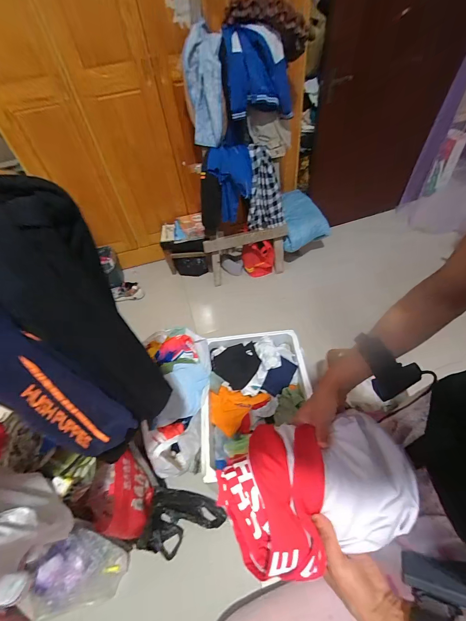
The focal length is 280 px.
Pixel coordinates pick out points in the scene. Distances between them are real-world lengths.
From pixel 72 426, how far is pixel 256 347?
82.7cm

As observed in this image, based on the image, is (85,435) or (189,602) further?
(189,602)

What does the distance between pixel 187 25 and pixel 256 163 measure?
0.756 metres

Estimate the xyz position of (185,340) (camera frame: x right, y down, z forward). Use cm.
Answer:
(-20.6, 13.1, 122.2)

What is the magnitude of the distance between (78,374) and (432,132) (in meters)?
2.584

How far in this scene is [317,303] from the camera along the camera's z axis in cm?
209.9

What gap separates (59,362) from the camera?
46.3cm

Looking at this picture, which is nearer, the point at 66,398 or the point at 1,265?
the point at 1,265

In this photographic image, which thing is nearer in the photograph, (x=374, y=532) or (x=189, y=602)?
(x=374, y=532)

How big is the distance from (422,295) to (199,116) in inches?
51.74

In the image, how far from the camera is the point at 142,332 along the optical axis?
1973 millimetres

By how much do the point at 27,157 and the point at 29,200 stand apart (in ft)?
4.805

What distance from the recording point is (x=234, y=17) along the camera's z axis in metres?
1.171

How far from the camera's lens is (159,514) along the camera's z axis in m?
1.031

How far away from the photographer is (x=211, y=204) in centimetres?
150.1

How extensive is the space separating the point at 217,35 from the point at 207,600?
81.58 inches

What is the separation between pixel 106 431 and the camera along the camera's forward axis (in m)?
0.594

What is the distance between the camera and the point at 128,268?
1958mm

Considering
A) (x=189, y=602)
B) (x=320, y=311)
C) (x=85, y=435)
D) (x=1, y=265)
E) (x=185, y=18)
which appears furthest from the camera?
(x=320, y=311)

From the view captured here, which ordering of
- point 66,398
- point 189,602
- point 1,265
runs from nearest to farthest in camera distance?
point 1,265
point 66,398
point 189,602

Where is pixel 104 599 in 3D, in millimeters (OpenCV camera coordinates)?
(-415, 932, 904)

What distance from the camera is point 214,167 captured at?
1.396 m

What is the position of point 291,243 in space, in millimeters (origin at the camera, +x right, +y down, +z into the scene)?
(369, -420, 1766)
